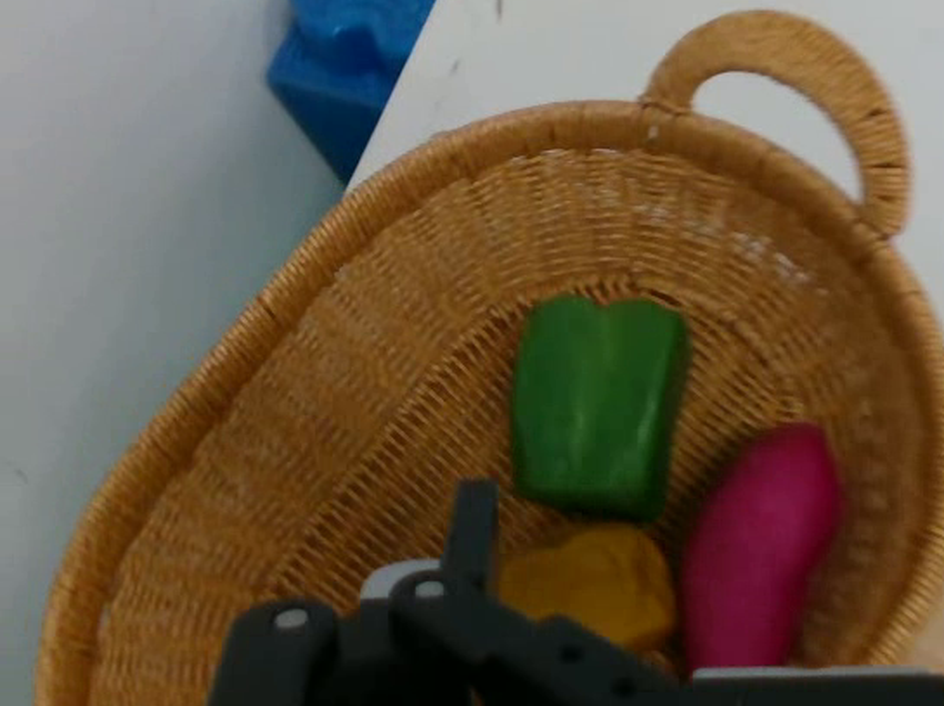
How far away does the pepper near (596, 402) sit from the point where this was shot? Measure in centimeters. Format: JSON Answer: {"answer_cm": 37.6}
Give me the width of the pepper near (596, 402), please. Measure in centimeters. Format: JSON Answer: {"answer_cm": 6.2}
